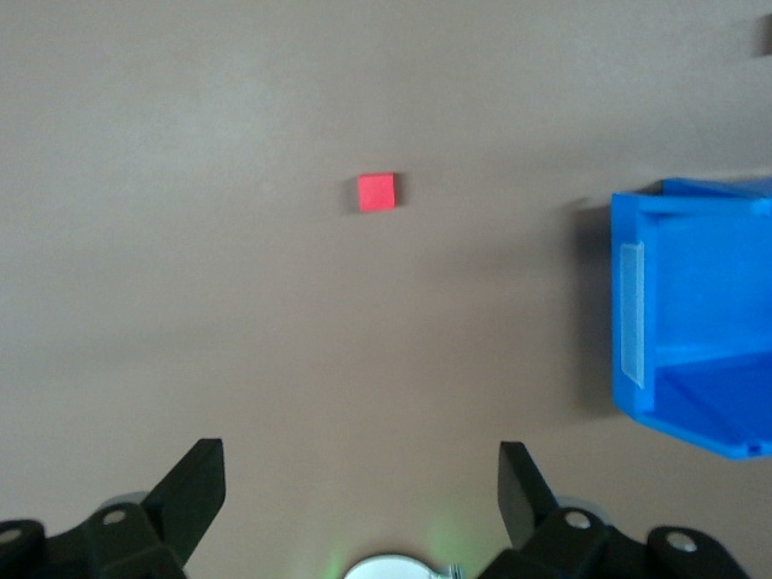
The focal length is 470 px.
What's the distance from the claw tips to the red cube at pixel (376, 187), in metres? 0.357
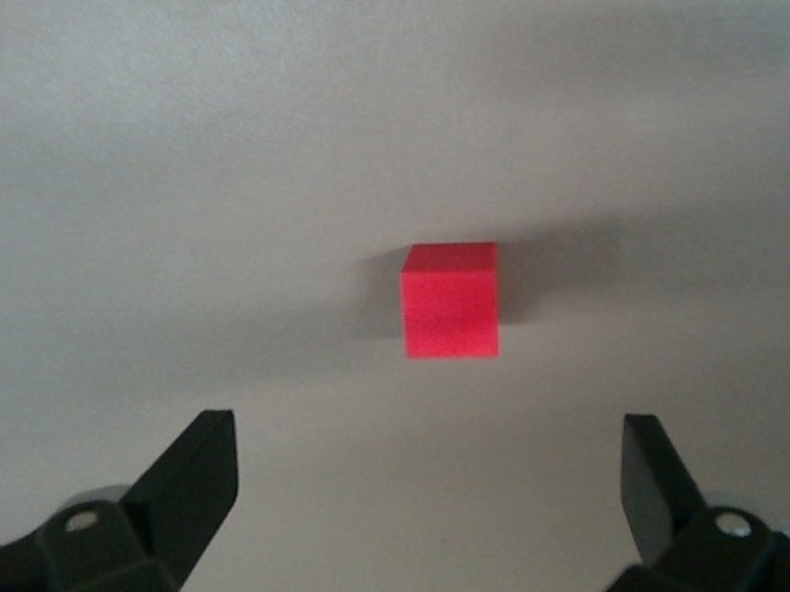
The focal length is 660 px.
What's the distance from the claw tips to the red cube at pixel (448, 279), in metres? 0.073
